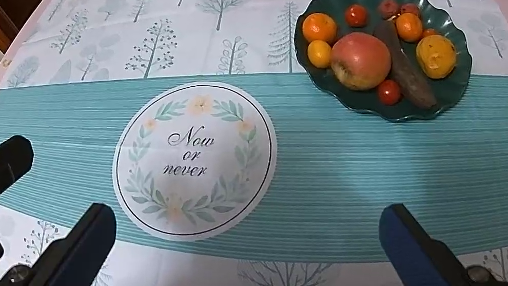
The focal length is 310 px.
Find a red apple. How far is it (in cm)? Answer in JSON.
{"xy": [359, 60], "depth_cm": 31.3}
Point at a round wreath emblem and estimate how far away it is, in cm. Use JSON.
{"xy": [194, 158], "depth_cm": 35.4}
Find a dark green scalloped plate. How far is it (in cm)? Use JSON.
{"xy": [458, 79], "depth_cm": 32.1}
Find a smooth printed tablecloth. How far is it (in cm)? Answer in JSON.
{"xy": [349, 166], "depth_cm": 31.6}
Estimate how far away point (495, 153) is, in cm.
28.2
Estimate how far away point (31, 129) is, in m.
0.430
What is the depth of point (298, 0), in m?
0.470
